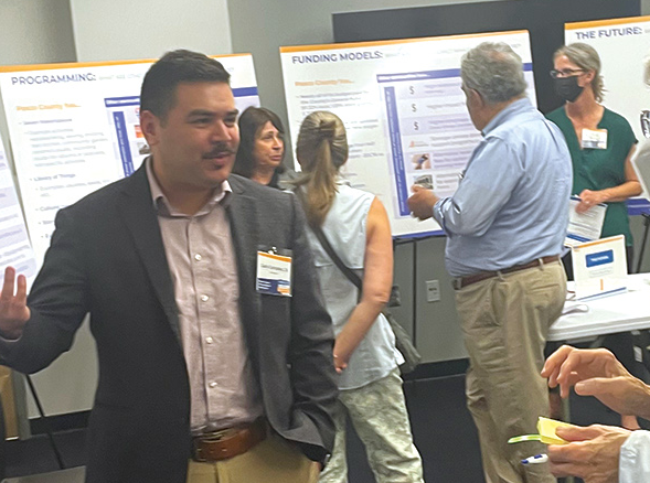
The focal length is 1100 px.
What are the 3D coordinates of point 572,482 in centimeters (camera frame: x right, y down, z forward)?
(88, 86, 388)

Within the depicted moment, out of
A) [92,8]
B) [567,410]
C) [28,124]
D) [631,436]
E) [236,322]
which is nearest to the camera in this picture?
[631,436]

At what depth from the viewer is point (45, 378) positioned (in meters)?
5.74

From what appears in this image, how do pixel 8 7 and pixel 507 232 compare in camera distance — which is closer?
pixel 507 232

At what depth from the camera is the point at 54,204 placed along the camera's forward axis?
4.52m

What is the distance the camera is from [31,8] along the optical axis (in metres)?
5.71

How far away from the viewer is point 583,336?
142 inches

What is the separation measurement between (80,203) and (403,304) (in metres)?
4.33

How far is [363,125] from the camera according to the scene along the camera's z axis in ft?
18.5

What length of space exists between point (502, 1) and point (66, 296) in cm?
469

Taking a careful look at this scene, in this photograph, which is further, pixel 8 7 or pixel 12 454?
pixel 8 7

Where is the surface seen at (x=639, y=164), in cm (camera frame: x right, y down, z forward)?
(43, -10, 153)

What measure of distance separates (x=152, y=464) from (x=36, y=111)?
2907mm

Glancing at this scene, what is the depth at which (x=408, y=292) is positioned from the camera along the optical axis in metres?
6.27

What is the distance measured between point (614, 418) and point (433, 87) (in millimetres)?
1896

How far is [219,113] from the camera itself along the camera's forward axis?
1.99 meters

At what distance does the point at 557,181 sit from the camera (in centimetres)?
364

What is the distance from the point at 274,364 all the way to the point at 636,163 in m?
0.80

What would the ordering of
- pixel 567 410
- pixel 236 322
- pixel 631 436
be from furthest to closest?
pixel 567 410 > pixel 236 322 > pixel 631 436

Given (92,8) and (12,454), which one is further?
(92,8)

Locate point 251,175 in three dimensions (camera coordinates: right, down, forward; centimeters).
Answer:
(-22, -19, 335)

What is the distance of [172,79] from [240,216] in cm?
28

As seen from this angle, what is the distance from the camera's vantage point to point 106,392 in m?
1.97
